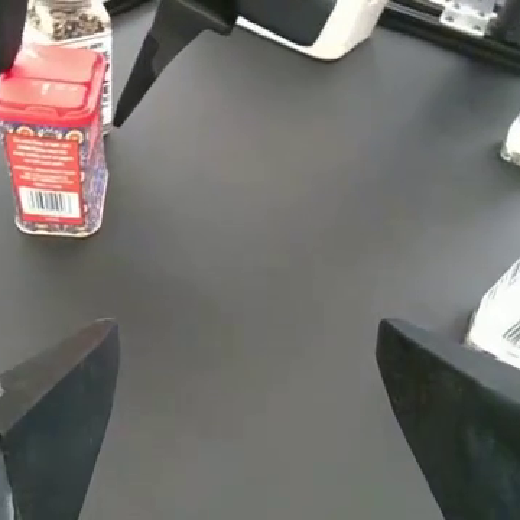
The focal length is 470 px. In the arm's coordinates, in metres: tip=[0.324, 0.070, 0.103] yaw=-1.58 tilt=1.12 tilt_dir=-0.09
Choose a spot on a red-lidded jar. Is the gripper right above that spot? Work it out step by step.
Red-lidded jar: at (49, 137)
Spot straight below the gripper: (184, 497)
Offset right in the picture ≈ -0.076 m
Offset up in the picture ≈ 0.130 m
Picture right, in the arm's axes = (cos(yaw), sin(yaw)) = (cos(-1.58), sin(-1.58)) = (-0.009, -1.000)
Picture up, in the arm's axes = (-sin(yaw), cos(yaw)) = (1.000, -0.009)
Move = offset right * picture right + offset up * picture up = -0.076 * (-0.009, -1.000) + 0.130 * (1.000, -0.009) = (0.131, 0.075) m
Target = tip + move = (0.324, 0.070) + (0.131, 0.075) = (0.455, 0.145) m
Distance to move = sqrt(0.131^2 + 0.075^2) = 0.151 m
Lined up (within 0.02 m)? 0.151 >= 0.02, so no
